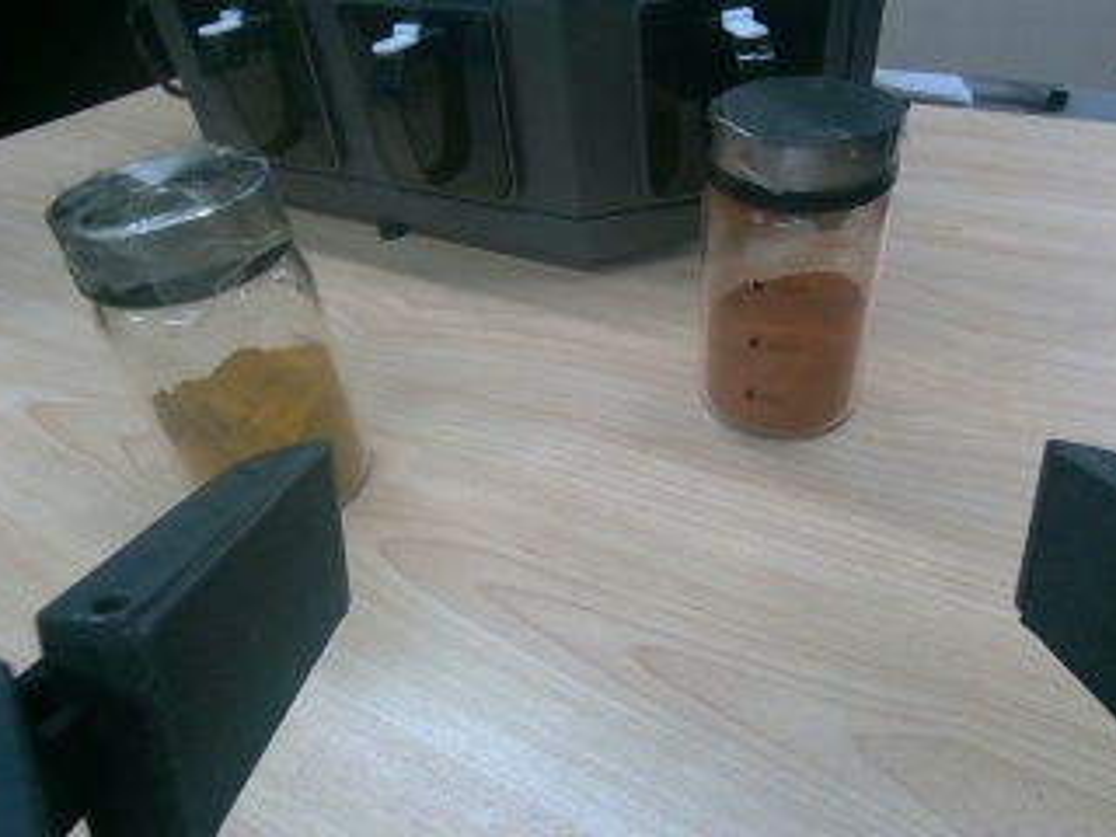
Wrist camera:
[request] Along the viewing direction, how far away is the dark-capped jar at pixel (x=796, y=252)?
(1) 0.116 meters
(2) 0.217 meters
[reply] (2) 0.217 meters
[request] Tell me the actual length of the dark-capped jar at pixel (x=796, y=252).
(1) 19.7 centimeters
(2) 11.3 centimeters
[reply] (2) 11.3 centimeters
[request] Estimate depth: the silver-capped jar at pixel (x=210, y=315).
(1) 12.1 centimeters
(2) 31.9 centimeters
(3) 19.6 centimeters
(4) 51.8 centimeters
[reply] (3) 19.6 centimeters
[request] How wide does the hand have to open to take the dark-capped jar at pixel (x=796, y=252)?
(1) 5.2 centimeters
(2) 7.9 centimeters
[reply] (1) 5.2 centimeters
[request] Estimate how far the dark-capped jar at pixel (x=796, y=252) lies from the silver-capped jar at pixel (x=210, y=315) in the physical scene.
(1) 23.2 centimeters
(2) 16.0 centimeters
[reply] (2) 16.0 centimeters
